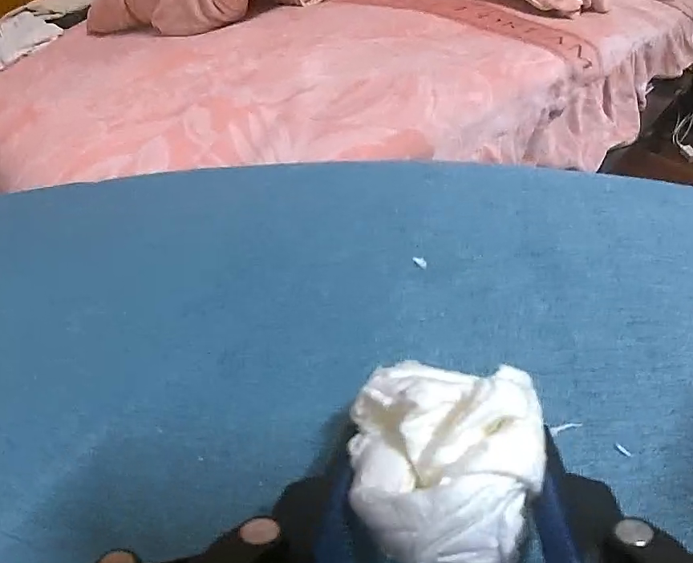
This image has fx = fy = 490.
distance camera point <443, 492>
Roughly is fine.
About 85 millimetres.
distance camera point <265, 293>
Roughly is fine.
About 181 millimetres.
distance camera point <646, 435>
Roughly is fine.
About 122 millimetres.
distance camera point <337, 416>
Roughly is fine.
About 141 millimetres.
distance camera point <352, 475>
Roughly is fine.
About 98 millimetres.
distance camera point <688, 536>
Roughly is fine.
About 96 millimetres.
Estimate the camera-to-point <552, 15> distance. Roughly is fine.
About 713 millimetres.
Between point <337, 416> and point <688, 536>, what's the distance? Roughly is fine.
About 108 millimetres.
